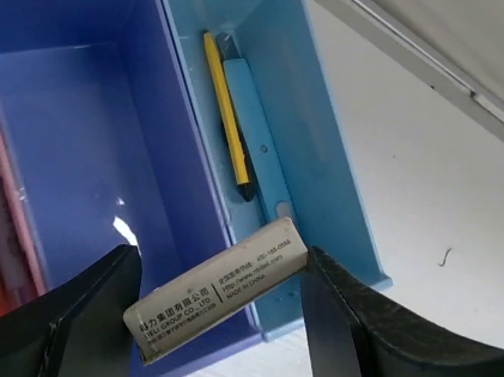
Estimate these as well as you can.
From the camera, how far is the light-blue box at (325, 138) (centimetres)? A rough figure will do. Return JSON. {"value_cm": 24}
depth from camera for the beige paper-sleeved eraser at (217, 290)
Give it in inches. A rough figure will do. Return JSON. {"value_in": 5}
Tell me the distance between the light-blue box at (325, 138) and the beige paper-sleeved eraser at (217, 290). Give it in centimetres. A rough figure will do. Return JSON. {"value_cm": 13}
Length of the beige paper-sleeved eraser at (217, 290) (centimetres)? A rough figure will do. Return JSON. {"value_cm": 5}
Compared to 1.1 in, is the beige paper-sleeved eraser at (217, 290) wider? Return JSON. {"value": false}
